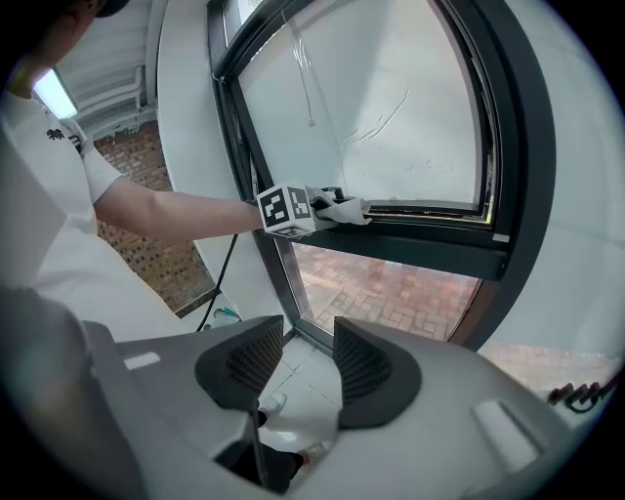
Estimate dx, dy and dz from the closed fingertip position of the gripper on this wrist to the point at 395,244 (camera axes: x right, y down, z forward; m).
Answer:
(0.187, -0.056, 0.181)

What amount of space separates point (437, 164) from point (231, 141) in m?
0.709

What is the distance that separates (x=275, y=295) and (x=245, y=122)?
0.916 metres

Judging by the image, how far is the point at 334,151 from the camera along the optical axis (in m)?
0.397

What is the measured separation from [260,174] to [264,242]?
331 mm

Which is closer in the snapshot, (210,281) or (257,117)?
(257,117)

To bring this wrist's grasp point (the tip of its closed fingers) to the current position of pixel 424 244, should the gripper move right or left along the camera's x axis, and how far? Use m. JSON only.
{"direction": "right", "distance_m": 0.229}

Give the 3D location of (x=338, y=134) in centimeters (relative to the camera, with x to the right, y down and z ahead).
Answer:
(8.1, -31.9, 35.8)

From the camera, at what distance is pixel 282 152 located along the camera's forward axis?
20.47 inches

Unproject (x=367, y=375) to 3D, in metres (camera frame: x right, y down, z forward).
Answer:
(0.034, 0.076, 0.067)

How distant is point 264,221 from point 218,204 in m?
0.099

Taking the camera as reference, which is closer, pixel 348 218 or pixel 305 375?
pixel 348 218

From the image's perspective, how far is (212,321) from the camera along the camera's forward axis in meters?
1.241

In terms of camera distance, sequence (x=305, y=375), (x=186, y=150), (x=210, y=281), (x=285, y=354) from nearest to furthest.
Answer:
1. (x=186, y=150)
2. (x=305, y=375)
3. (x=285, y=354)
4. (x=210, y=281)

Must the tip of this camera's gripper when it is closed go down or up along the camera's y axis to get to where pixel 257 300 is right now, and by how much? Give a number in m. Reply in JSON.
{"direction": "down", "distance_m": 0.254}

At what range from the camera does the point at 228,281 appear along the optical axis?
0.647 metres

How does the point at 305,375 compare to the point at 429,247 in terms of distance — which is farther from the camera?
the point at 305,375

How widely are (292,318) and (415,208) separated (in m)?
0.975

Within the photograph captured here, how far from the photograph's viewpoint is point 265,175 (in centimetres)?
61.8

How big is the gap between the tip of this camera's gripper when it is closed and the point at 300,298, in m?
0.938

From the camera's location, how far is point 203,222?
8.93 inches

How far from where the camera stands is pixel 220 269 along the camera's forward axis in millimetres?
613

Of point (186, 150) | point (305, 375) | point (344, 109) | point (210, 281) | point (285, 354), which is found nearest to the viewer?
point (344, 109)

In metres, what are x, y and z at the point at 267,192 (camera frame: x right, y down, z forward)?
(-0.068, -0.084, 0.220)

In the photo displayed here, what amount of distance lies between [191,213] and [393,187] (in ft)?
1.499

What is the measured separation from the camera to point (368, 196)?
41.0 centimetres

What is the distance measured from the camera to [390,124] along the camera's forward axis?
265mm
